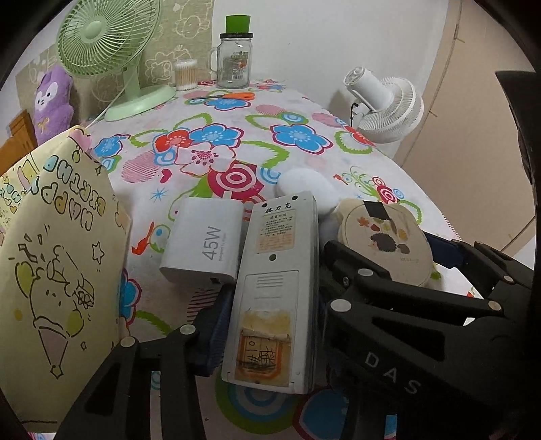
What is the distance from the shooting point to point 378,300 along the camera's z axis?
0.075m

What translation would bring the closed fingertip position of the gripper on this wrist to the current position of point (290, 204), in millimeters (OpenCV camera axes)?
(12, -56, 5)

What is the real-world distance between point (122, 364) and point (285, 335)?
0.228 ft

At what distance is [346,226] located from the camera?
0.119m

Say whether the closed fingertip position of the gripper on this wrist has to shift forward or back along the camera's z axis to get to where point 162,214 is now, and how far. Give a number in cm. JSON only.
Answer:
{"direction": "forward", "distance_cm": 2.6}

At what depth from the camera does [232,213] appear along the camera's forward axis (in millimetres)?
132

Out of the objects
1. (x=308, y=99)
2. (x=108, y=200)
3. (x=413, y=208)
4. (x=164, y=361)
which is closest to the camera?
(x=164, y=361)

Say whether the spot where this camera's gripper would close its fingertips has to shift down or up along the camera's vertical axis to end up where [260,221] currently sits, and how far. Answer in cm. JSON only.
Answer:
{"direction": "up", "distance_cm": 4.5}

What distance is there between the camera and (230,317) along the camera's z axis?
100 mm

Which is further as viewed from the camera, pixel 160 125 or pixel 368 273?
pixel 160 125

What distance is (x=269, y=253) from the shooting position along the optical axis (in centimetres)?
11.7

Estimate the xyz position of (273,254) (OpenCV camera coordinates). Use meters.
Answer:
(0.000, 0.010, 0.116)

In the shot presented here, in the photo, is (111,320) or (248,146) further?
(248,146)

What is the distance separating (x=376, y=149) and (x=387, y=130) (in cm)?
37.7

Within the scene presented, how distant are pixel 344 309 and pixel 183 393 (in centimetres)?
5.8

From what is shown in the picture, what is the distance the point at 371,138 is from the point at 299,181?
1.973 ft

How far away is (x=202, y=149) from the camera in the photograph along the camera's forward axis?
214mm

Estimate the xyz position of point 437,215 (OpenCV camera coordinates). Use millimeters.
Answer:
(208, -27, 201)

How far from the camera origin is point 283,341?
0.084 metres

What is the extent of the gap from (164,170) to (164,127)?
12.1 centimetres

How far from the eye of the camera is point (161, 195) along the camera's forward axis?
0.553ft

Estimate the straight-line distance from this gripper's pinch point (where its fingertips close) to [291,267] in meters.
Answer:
0.032

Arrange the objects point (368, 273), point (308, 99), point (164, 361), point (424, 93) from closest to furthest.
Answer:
point (164, 361)
point (368, 273)
point (308, 99)
point (424, 93)

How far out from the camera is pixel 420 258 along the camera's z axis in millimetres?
108

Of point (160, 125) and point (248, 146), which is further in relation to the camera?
point (160, 125)

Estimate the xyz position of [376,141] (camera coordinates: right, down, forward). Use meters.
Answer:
(0.359, -0.326, 0.598)

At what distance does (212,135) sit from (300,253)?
0.680 feet
